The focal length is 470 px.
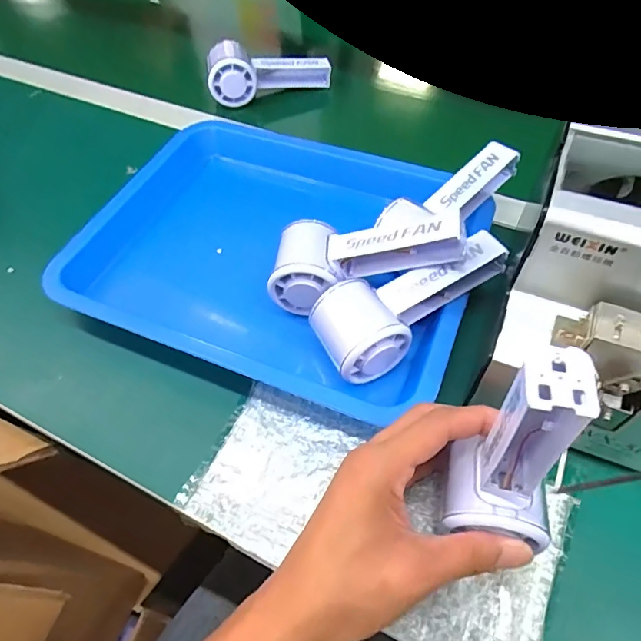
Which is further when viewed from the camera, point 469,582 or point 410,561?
point 469,582

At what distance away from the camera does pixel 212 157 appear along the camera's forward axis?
51.6 cm

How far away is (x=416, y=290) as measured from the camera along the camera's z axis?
0.348 metres

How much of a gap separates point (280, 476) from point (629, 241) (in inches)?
9.83

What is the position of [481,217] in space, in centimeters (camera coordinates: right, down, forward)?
(14.5, -9.3, 42.5)

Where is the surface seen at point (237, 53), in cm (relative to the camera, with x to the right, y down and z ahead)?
(-10.7, -34.1, 60.3)

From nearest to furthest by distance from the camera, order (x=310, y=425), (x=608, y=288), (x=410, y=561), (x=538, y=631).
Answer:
(x=410, y=561) < (x=538, y=631) < (x=608, y=288) < (x=310, y=425)

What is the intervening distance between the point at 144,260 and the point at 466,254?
1.014ft

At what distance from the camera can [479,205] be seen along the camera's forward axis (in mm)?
425

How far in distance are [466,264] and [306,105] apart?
0.416m

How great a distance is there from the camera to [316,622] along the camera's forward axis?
0.228 m

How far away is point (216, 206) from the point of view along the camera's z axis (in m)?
0.531

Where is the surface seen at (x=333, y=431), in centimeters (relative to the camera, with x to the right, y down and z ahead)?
(1.0, 7.9, 33.6)

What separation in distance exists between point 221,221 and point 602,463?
43.1cm

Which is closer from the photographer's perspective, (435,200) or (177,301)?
(435,200)

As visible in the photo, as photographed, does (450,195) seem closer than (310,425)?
No

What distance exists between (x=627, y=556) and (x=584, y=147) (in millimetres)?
257

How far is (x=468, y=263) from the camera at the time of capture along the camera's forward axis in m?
0.350

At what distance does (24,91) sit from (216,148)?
1.091 ft

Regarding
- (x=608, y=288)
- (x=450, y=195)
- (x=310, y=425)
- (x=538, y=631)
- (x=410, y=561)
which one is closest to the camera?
(x=410, y=561)

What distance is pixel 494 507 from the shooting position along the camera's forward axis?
0.250 metres

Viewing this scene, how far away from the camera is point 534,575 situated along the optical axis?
282 millimetres

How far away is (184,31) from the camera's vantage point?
5.657 feet
